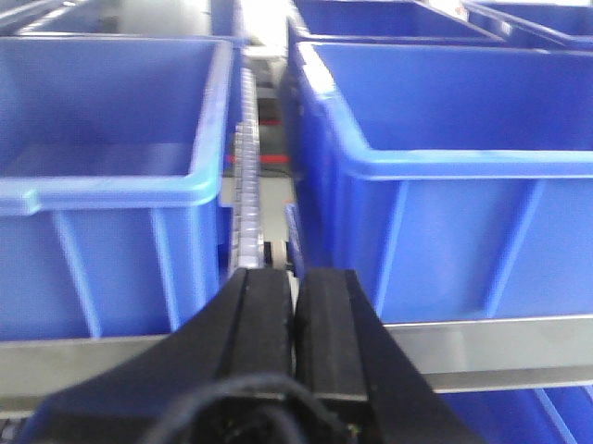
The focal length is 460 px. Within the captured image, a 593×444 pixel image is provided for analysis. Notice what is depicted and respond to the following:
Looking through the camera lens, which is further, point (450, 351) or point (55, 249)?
point (450, 351)

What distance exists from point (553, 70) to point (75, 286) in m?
0.652

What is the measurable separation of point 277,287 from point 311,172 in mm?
447

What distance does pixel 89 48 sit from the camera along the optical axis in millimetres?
653

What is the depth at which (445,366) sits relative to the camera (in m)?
0.430

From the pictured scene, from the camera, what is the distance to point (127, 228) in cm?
32.6

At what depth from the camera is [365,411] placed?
0.069 metres

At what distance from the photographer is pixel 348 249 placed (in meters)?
0.376

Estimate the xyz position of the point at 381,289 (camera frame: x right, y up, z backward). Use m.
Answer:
(0.079, -0.073, -0.381)

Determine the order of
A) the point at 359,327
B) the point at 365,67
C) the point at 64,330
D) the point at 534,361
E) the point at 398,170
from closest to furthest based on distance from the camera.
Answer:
1. the point at 359,327
2. the point at 398,170
3. the point at 64,330
4. the point at 534,361
5. the point at 365,67

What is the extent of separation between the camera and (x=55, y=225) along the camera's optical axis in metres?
0.317

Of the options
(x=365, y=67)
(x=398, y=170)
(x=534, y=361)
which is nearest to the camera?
(x=398, y=170)

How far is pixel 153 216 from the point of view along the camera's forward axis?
1.052ft

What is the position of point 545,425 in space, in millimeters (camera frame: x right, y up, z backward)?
(444, -385, -786)

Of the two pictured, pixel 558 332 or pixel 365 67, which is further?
pixel 365 67

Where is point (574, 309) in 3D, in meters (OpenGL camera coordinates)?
(0.262, -0.098, -0.417)

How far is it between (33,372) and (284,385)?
394mm

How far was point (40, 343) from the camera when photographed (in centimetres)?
38.0

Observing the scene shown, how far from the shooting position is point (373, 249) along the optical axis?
0.362 m

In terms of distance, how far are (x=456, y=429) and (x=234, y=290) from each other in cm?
5.3

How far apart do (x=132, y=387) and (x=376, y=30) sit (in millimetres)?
1239

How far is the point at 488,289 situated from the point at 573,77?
16.47 inches

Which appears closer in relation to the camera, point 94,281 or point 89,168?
point 94,281
